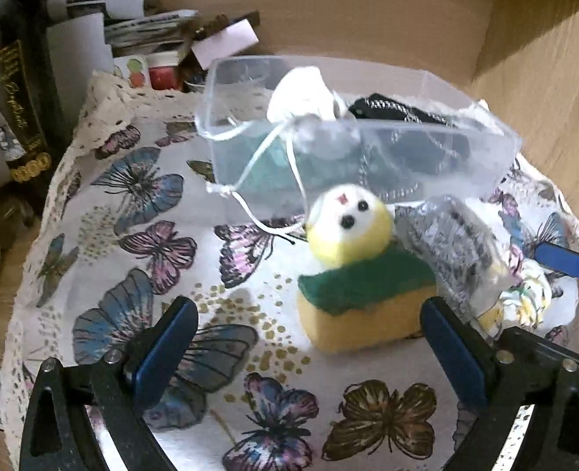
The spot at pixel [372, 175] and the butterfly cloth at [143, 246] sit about 0.156 m from each other.
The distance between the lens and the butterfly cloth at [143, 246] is 0.157 m.
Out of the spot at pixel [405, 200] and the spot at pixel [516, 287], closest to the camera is the spot at pixel [516, 287].
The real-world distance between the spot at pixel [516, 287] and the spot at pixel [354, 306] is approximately 0.114 m.
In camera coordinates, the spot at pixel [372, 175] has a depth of 0.165 m.
